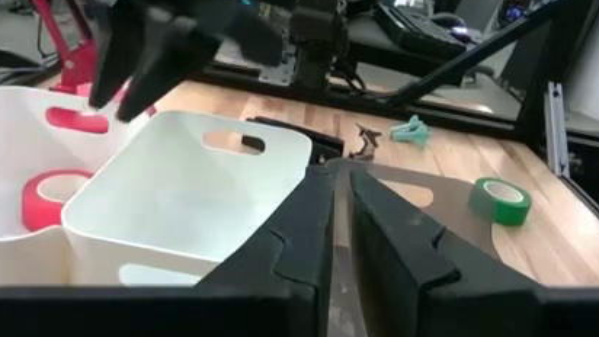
Would the red roll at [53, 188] get closer to the centre if the camera's view shifted left? -> yes
If the gripper's lateral error is its position minus the red roll's, with rightward positive in the camera view, is that error negative or positive? -> positive
